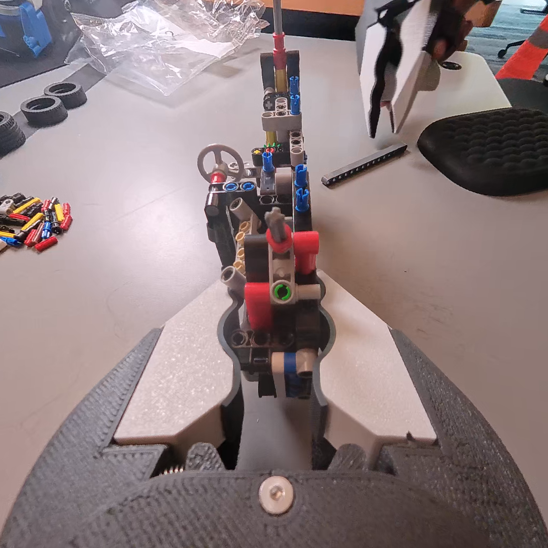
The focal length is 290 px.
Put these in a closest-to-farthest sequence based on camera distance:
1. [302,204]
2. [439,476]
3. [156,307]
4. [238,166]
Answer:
[439,476], [302,204], [238,166], [156,307]

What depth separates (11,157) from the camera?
0.31m

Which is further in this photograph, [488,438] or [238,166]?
[238,166]

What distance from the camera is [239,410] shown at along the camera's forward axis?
0.239ft

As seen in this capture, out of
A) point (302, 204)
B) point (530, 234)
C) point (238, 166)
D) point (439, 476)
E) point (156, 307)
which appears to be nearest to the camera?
point (439, 476)

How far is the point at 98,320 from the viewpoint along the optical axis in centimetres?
19.4

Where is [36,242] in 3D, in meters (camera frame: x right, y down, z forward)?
(-0.186, -0.023, 0.232)

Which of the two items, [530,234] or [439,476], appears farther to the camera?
[530,234]

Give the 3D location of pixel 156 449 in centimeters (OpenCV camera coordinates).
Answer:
(-2.5, 3.8, 5.8)

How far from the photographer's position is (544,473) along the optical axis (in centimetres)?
13.9

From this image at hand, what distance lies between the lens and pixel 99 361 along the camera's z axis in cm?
17.6

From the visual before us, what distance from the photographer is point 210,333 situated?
91mm

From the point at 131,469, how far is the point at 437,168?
0.36m

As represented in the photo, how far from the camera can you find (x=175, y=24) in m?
0.48

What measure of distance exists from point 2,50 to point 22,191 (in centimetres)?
26.6

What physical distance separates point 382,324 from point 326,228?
6.64 inches

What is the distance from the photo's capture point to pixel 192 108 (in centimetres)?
38.7

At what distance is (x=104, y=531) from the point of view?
1.67 inches

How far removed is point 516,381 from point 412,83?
273 mm

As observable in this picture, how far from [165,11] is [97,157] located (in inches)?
12.58

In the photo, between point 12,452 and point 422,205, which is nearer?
point 12,452

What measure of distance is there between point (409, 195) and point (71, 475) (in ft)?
1.02

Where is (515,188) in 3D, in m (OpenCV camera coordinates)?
(0.235, -0.081, 0.282)
